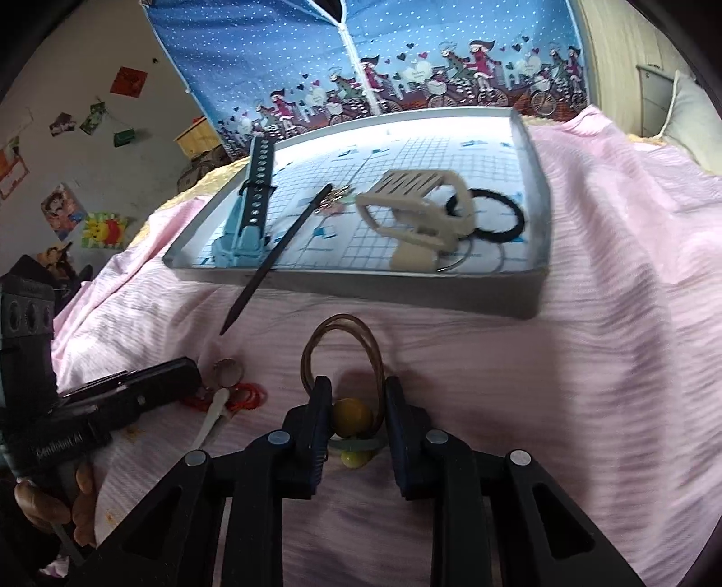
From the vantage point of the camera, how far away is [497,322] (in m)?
0.117

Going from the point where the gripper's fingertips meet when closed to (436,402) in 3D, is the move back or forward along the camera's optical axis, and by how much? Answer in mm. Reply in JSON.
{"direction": "back", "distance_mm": 25}

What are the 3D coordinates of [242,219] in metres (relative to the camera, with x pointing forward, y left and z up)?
(0.173, 0.080, 0.066)

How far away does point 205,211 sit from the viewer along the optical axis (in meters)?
0.300

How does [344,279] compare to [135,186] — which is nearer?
[344,279]

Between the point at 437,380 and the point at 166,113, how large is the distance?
9.151ft

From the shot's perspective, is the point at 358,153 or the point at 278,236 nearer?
the point at 278,236

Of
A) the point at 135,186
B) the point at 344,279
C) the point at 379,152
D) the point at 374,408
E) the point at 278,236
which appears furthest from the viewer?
the point at 135,186

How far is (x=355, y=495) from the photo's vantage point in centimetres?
8.8

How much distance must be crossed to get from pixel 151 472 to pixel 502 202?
27.8 centimetres

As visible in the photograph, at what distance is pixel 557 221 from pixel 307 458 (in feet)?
0.617

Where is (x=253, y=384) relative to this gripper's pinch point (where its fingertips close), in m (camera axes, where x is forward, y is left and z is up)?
(0.019, 0.060, -0.003)

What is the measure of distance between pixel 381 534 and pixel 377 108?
1024mm

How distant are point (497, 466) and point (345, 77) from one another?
1023mm

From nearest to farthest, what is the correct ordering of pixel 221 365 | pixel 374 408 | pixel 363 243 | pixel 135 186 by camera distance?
1. pixel 374 408
2. pixel 221 365
3. pixel 363 243
4. pixel 135 186

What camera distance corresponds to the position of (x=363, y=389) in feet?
0.406

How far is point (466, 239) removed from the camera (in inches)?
6.13

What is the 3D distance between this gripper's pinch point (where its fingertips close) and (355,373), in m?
0.009

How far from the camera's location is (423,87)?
2.080 feet

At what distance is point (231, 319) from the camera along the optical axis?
125mm

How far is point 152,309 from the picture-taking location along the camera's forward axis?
0.247 m

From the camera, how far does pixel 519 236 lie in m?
0.144

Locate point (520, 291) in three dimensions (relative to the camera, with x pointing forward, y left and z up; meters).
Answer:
(0.103, -0.069, 0.010)

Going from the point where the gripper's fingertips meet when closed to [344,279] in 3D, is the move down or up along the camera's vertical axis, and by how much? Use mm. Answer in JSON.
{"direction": "up", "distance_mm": 54}

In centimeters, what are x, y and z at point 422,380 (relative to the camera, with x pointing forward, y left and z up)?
(11.2, -2.7, -2.8)

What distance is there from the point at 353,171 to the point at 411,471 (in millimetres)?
272

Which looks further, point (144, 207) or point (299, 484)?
point (144, 207)
